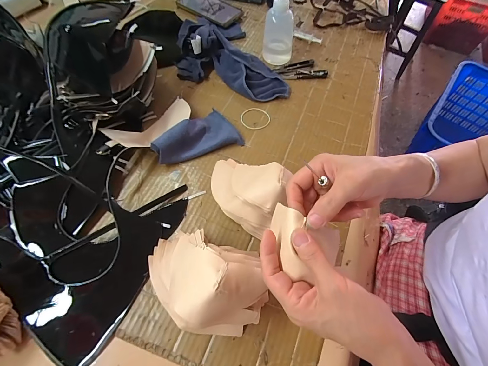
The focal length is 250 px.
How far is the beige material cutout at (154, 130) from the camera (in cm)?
42.6
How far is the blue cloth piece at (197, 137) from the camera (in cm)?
43.4
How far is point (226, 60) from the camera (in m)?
0.477
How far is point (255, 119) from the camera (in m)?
0.479
